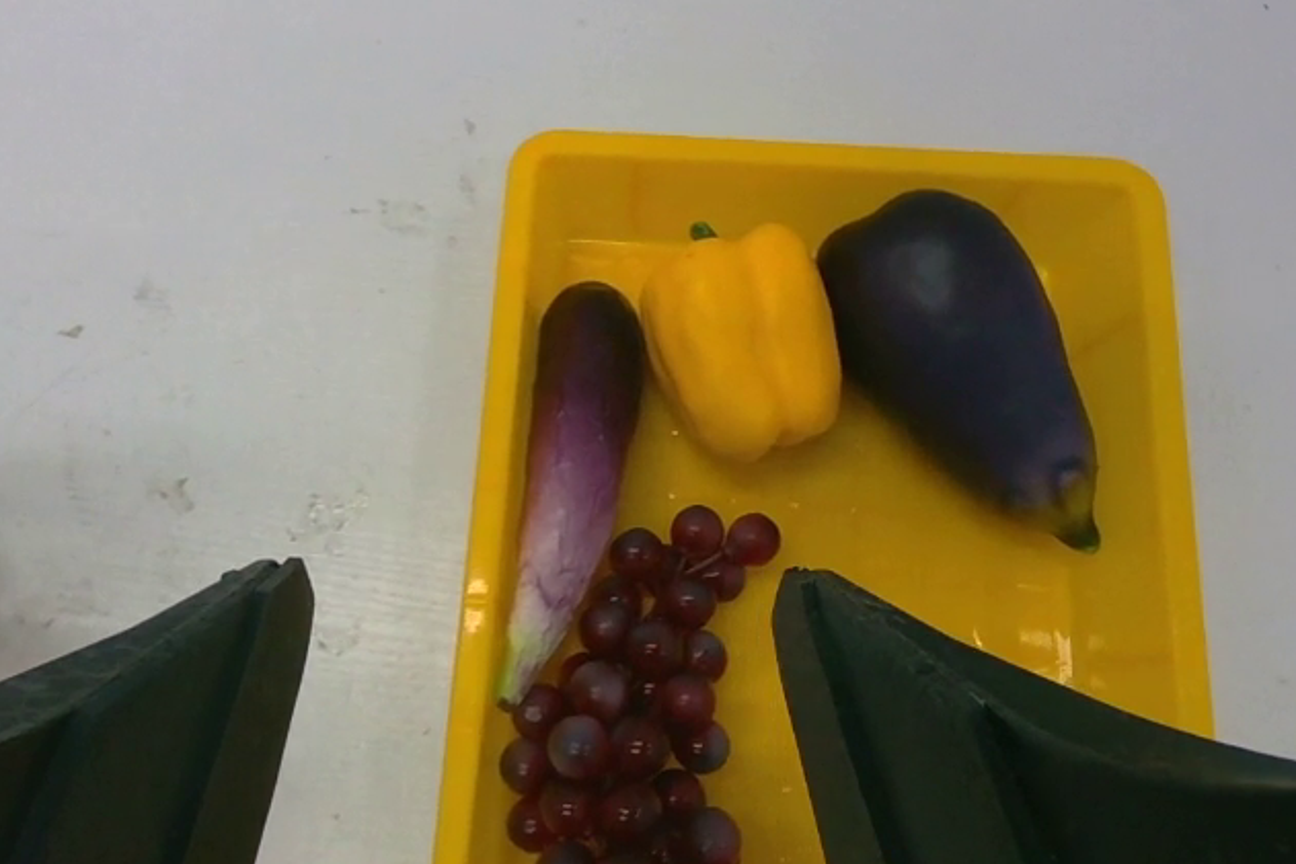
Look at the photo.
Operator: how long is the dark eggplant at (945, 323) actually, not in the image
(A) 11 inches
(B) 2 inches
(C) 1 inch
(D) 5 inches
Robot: (D) 5 inches
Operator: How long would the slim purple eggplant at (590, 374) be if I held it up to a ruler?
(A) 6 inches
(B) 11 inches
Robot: (A) 6 inches
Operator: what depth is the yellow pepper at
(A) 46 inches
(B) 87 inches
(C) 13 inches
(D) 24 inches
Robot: (C) 13 inches
